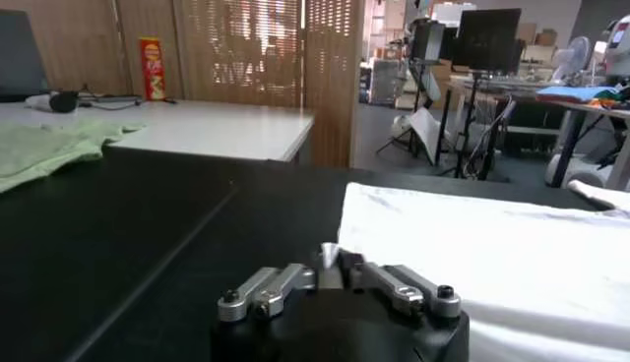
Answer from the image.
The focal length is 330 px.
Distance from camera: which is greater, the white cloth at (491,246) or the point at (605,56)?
the point at (605,56)

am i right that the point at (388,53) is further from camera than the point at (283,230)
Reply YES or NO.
YES

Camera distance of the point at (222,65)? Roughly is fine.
approximately 4 feet

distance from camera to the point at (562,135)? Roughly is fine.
approximately 11 feet

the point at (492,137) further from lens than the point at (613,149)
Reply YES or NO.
NO

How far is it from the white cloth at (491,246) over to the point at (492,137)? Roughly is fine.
approximately 6 feet

